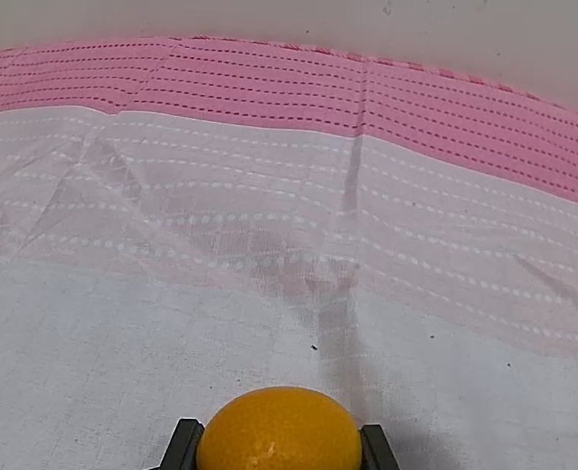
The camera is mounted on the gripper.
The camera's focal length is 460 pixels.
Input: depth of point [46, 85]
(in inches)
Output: About 12 inches.
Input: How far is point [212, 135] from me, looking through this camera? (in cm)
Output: About 25 centimeters.
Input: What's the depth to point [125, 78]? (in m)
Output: About 0.31 meters.
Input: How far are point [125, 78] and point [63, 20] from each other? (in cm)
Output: About 15 centimeters.
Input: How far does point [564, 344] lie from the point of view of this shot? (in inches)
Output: About 6 inches.
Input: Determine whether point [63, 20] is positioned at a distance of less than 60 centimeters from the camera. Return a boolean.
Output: True
